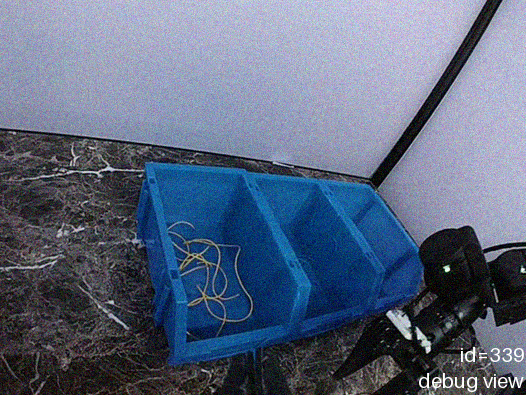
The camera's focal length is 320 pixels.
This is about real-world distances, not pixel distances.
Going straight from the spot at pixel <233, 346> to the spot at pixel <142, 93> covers 48 cm.
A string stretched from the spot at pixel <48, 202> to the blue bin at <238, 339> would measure 34 cm.
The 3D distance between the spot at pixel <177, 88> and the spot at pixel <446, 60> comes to 74 cm.
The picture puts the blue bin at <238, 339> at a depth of 33 cm.
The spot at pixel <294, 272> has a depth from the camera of 36 cm.
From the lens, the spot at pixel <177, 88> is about 58 cm away.
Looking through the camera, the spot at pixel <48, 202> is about 40 cm away.
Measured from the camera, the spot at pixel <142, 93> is 56 cm away.
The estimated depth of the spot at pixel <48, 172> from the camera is 44 cm.
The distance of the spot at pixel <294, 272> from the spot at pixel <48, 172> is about 42 cm.
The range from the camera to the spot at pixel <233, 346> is 32 cm.
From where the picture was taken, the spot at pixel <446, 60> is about 76 cm away.
